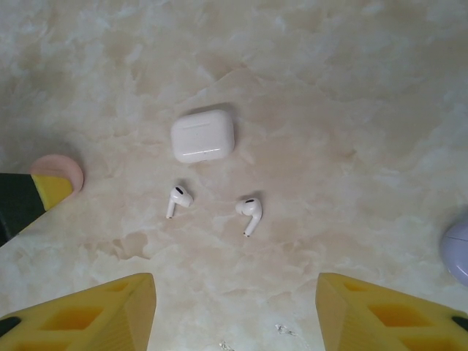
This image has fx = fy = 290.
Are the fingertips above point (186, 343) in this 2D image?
Yes
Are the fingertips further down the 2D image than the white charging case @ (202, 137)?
Yes
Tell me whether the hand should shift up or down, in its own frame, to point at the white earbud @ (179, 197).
Down
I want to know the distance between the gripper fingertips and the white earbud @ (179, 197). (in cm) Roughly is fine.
18 centimeters
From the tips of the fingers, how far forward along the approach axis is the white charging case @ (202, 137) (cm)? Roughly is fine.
18 centimeters
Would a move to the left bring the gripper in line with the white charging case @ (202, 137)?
Yes
